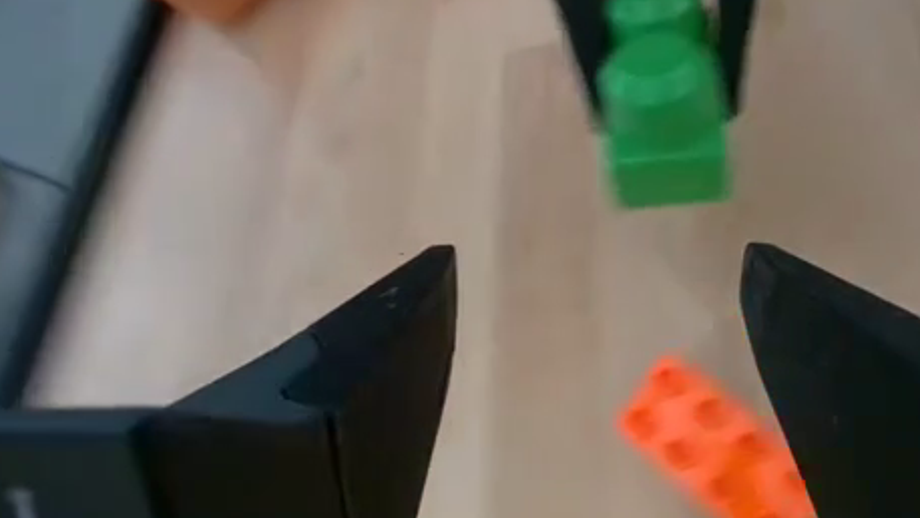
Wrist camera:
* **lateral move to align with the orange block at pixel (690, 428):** right by 3.8 centimetres
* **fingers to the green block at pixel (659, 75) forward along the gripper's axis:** 5.2 centimetres
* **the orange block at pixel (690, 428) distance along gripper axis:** 6.9 centimetres
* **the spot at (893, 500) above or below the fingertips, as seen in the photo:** below
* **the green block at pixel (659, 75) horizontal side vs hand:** right
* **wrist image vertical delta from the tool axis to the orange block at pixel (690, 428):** down by 9.1 centimetres
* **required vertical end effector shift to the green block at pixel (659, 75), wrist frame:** up by 2.5 centimetres
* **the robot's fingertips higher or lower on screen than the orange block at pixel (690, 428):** higher
